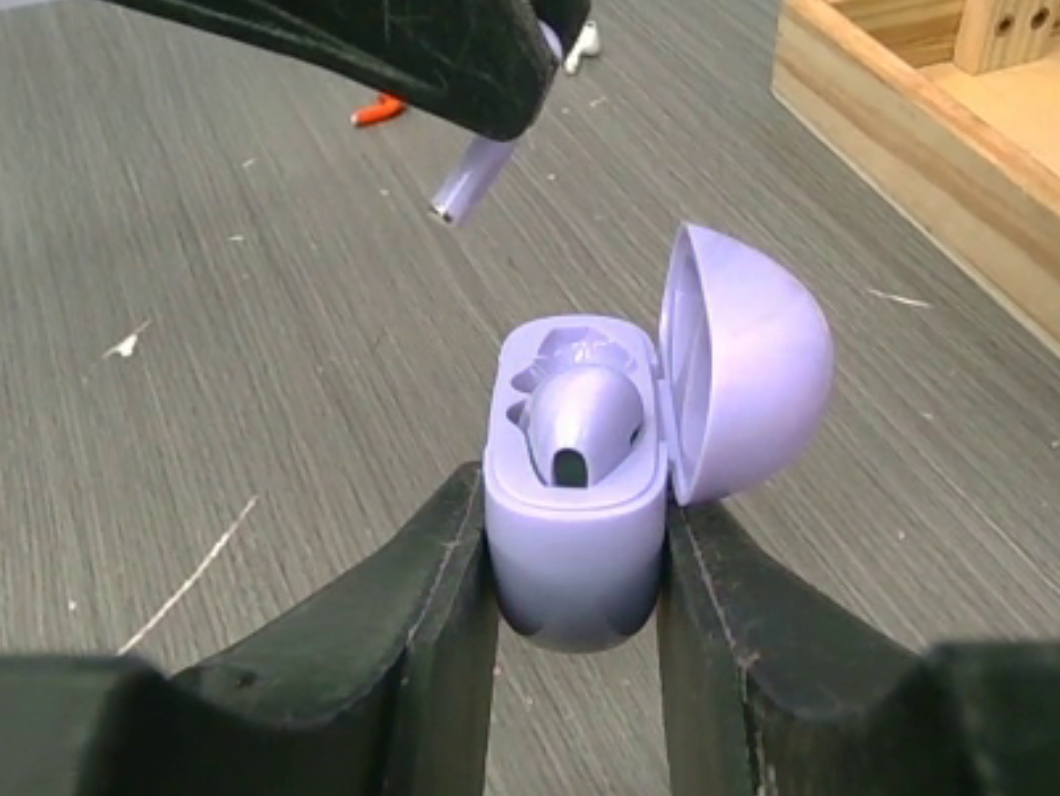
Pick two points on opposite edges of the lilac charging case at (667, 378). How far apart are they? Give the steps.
Physical span ≈ 4.6 cm
Opposite edges: (494, 570), (774, 262)
Span in the image = sqrt((774 - 494)^2 + (570 - 262)^2) = 416 px
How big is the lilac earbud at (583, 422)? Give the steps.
Physical span ≈ 1.3 cm
Opposite edges: (564, 370), (605, 478)
Span in the image = sqrt((605 - 564)^2 + (478 - 370)^2) = 116 px
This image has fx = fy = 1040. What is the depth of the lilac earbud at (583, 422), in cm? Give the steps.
Distance = focal length * physical span / span in the image = 1040 * 1.3 / 116 = 11.7 cm
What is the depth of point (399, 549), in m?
0.109
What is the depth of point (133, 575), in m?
0.309
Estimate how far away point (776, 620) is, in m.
0.089
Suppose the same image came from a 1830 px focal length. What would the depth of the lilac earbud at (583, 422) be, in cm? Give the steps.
Distance = focal length * physical span / span in the image = 1830 * 1.3 / 116 = 20.5 cm
